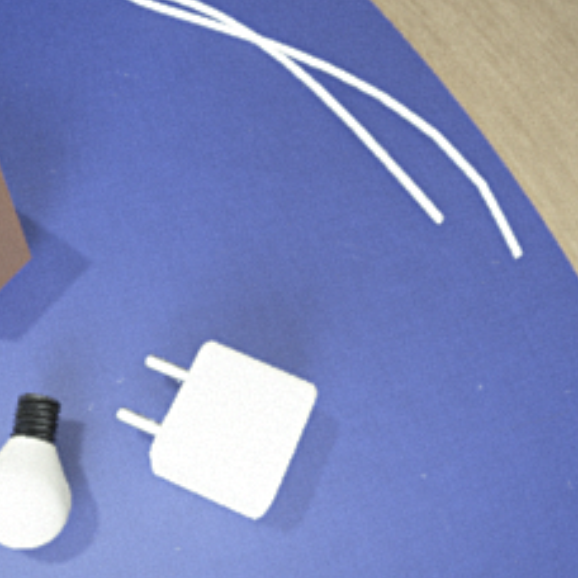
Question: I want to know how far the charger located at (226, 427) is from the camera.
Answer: 17.0 cm

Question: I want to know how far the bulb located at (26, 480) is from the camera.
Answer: 15.1 cm

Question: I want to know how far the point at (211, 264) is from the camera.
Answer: 22.6 cm

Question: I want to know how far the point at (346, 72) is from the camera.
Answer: 29.3 cm

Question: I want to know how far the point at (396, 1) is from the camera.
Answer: 189.8 cm

